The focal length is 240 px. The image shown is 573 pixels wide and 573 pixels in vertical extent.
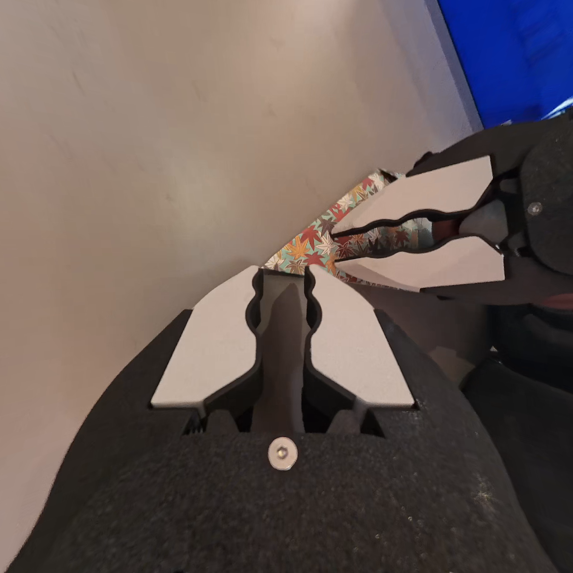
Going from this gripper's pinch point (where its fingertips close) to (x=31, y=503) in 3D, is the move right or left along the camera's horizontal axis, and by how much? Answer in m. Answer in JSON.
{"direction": "left", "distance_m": 0.098}

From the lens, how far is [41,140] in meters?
0.107

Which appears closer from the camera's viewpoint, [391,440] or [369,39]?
[391,440]

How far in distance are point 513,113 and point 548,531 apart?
1.251 feet

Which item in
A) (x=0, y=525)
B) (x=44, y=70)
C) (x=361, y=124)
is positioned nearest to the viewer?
(x=0, y=525)

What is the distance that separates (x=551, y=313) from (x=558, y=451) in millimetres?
118

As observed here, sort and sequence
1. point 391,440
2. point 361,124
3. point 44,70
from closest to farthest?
point 391,440 < point 44,70 < point 361,124

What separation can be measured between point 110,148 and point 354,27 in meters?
0.237

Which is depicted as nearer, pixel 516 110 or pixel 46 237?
pixel 46 237

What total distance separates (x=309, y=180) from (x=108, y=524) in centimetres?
18.2

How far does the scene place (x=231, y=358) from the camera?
74 mm

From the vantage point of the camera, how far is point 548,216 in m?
0.118

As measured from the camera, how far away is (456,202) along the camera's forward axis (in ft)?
0.440

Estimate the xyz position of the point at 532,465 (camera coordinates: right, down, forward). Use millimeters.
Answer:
(157, 114, 153)

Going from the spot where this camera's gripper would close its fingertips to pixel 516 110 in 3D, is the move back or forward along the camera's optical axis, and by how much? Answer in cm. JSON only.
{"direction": "forward", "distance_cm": 13.0}

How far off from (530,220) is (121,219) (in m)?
0.203

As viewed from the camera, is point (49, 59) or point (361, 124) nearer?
point (49, 59)

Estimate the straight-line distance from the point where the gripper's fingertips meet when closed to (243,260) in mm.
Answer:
25

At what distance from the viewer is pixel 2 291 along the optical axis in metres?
0.097

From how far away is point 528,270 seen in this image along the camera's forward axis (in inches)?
4.89

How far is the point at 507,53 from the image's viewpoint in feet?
0.847

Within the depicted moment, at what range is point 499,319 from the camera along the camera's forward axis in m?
0.257

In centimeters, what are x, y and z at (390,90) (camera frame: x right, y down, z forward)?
(9.8, -18.5, 22.6)

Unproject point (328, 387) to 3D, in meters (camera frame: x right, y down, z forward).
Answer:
(0.012, 0.028, 0.067)

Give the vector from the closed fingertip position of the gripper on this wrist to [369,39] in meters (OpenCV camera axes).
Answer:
(0.077, -0.216, 0.077)

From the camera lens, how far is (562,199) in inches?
4.55

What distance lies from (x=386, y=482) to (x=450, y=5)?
46.1 centimetres
